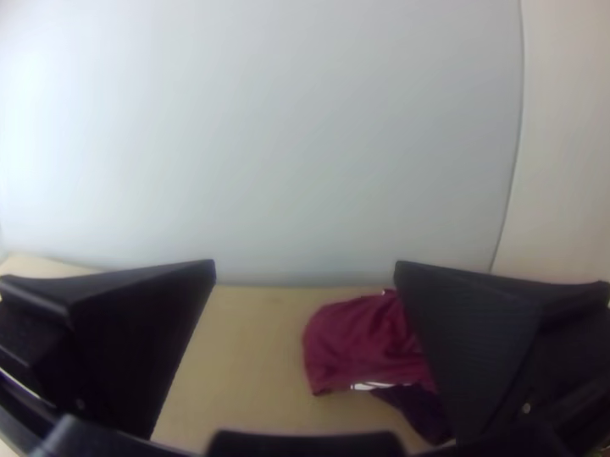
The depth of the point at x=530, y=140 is 54.5 centimetres.
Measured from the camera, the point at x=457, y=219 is 66.6 centimetres away.
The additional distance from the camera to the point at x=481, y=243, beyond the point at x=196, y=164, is 11.5 centimetres.
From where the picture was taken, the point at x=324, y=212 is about 64.7 centimetres away.
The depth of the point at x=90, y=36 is 44.5 centimetres.
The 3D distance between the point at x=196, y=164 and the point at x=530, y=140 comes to 81.0 centimetres.
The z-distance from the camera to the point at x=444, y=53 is 48.6 centimetres.
